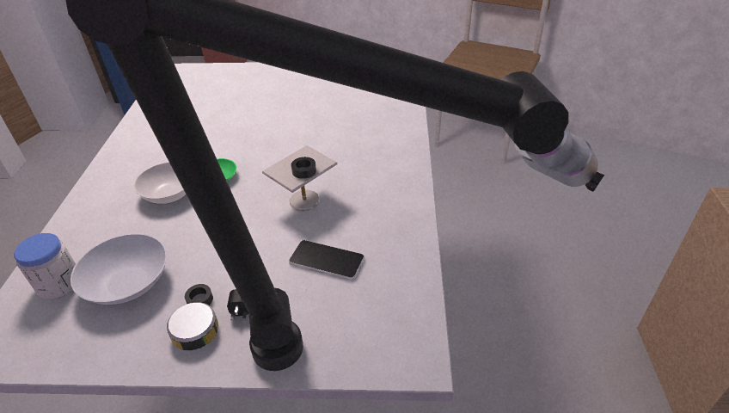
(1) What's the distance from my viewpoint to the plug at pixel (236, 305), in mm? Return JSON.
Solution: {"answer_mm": 955}
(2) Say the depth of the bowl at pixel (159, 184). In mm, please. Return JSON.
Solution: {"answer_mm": 1272}
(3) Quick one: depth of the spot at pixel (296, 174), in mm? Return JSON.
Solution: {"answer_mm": 1115}
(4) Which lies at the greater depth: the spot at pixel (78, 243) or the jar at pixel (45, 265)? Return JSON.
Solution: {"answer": "spot at pixel (78, 243)"}
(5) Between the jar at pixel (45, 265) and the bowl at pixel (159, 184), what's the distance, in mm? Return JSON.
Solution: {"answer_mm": 356}
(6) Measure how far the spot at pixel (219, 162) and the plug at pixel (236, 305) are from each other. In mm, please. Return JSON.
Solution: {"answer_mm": 484}
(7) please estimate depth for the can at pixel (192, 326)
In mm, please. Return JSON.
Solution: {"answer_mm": 920}
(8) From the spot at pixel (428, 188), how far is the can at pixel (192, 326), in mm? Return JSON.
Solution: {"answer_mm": 610}
